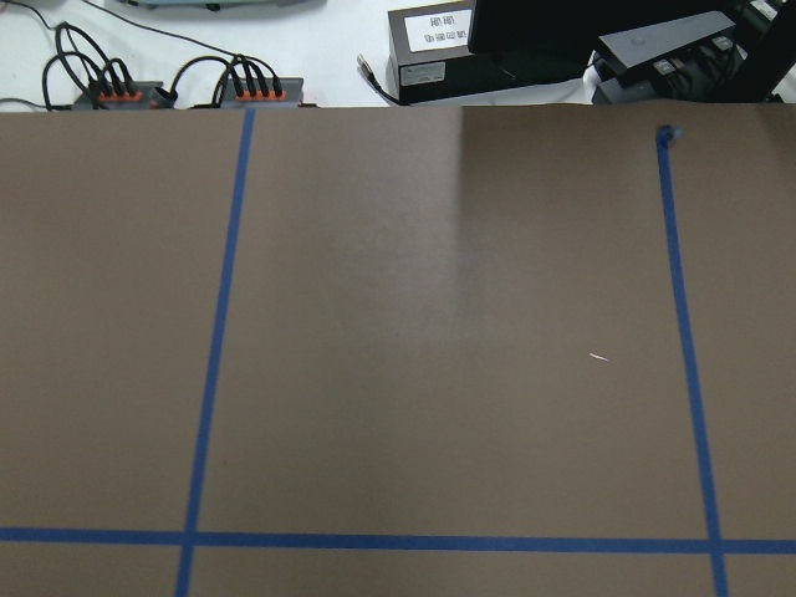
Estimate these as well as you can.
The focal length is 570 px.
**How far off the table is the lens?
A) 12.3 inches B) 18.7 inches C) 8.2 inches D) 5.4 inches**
B) 18.7 inches

